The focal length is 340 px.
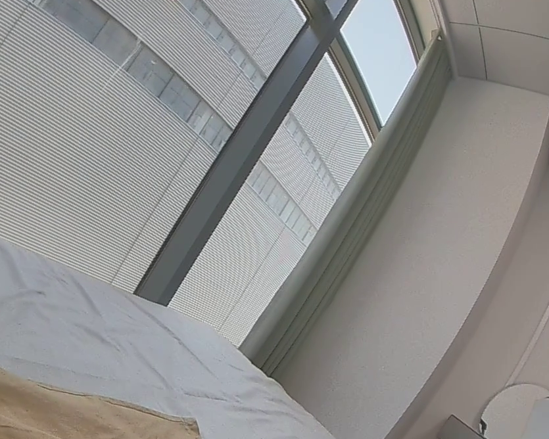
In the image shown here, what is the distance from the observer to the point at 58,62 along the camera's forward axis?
989 millimetres

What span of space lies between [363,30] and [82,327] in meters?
2.261

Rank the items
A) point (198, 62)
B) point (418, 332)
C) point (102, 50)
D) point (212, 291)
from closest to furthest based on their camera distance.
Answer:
point (102, 50), point (198, 62), point (212, 291), point (418, 332)

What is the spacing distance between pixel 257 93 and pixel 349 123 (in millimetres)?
718

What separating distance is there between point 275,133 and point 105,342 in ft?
4.113

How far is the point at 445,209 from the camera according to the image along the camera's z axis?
2.250 m

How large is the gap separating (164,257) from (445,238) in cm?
170.5

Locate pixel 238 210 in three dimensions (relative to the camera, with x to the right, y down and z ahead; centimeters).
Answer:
(-16.6, -4.4, 164.2)

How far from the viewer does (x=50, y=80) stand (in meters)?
0.982

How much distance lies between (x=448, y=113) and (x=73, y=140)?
2.533m

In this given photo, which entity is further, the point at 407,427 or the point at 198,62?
the point at 407,427

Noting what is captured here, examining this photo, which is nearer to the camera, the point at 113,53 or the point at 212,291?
the point at 113,53

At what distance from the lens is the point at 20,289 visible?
541 mm

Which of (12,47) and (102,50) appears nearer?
(12,47)

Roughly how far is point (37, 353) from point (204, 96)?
131.2cm

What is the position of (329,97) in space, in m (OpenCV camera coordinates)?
(0.323, -0.679, 1.991)

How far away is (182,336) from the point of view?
1.035m

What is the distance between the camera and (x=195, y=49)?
4.540ft

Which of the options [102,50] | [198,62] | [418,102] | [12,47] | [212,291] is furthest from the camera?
[418,102]

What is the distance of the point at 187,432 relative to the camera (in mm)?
457

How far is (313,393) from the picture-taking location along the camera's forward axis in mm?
1938

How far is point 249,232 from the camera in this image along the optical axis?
5.717ft

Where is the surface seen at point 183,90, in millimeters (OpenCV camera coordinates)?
(-342, -544, 1389)
